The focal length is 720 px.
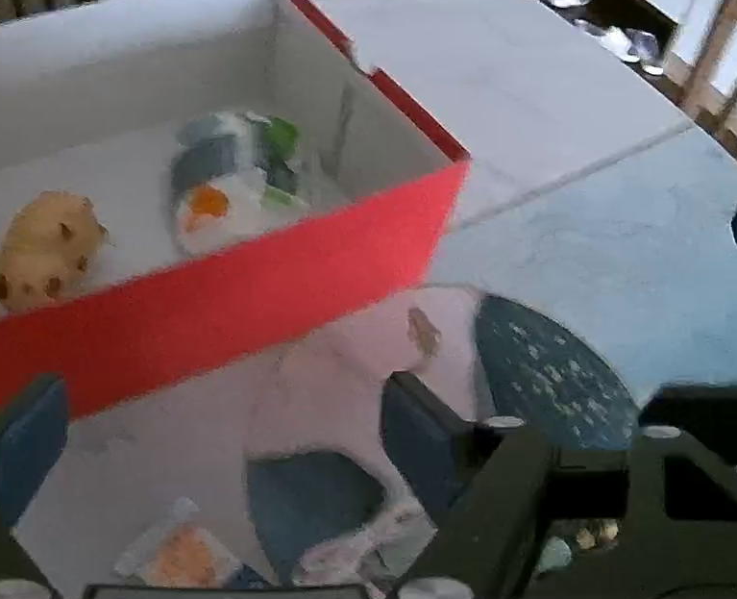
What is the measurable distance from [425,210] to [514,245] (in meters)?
0.136

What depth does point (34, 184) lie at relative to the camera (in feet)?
1.434

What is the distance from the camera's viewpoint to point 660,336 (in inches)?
18.76

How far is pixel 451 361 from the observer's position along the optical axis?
427 millimetres

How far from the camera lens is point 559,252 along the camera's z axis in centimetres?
50.2

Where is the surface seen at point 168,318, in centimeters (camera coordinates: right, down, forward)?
(-9.0, 0.9, 31.7)

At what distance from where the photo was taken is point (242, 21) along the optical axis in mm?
466

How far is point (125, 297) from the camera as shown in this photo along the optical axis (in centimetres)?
28.6

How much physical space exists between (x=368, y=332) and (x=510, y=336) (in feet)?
0.303

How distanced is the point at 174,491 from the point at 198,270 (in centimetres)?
11.9

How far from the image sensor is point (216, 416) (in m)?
0.372

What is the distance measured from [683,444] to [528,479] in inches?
1.00

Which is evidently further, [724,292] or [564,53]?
[564,53]

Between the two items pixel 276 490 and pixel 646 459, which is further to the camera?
pixel 276 490

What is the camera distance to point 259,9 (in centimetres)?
46.7

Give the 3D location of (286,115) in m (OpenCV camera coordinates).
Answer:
(-0.059, -0.135, 0.516)

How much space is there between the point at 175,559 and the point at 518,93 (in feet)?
1.585

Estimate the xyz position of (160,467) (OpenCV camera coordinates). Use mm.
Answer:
(-102, 87, 348)

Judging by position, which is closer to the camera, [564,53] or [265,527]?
[265,527]

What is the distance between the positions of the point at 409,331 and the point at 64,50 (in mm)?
276

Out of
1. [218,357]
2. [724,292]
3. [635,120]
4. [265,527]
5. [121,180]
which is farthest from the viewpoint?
[635,120]

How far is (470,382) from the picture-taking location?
422 mm

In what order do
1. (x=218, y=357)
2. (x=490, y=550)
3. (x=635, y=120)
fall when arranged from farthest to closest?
(x=635, y=120) → (x=218, y=357) → (x=490, y=550)
